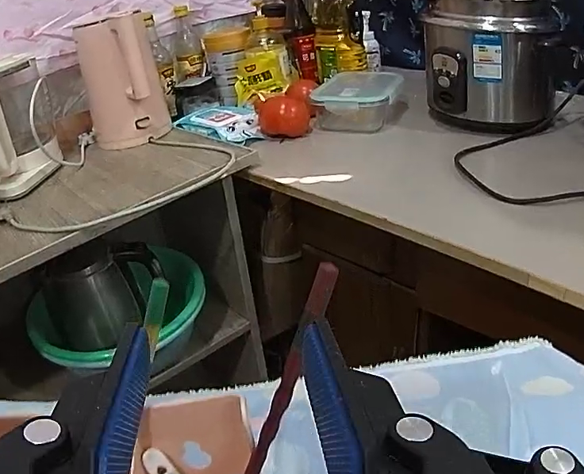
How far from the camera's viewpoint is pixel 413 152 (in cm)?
75.2

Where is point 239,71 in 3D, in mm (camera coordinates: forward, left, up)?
(953, 102, 334)

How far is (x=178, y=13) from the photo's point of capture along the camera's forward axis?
986 millimetres

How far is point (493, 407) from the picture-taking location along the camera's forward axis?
34.2cm

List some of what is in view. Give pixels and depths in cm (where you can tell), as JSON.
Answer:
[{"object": "counter", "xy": [501, 208], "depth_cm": 57.8}, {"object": "blue patterned cloth", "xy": [573, 404], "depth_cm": 32.0}, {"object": "rice cooker", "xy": [493, 49], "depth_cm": 69.1}, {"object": "dark red chopstick", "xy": [286, 398], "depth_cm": 21.9}, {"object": "green chopstick", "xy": [155, 311]}]

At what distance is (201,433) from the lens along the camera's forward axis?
23.9 centimetres

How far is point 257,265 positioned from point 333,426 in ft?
2.98

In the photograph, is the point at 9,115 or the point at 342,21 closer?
the point at 9,115

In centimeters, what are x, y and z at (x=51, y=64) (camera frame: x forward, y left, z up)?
(84.0, 46.3, 33.9)

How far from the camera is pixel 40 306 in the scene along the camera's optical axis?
858 millimetres

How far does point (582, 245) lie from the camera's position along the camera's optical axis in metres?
0.49

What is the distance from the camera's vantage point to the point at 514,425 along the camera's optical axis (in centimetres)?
32.1

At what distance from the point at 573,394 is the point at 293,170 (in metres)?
0.52

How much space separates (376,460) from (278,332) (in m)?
1.01

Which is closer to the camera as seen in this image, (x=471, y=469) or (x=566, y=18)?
(x=471, y=469)

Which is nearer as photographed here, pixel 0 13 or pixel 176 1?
pixel 0 13

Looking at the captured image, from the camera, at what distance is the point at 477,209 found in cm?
58.7

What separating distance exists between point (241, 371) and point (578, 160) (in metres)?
0.76
